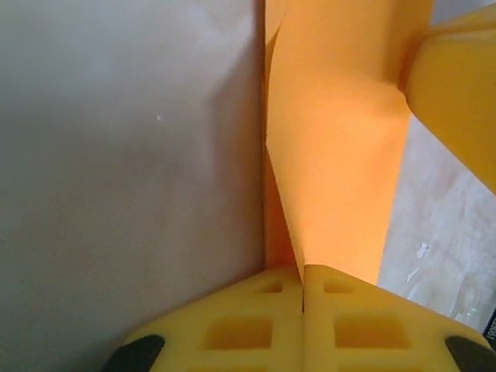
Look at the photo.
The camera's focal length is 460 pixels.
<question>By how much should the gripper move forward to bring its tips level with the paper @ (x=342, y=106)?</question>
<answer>17 millimetres.</answer>
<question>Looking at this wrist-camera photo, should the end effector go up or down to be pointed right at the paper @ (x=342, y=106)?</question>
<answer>Up.</answer>
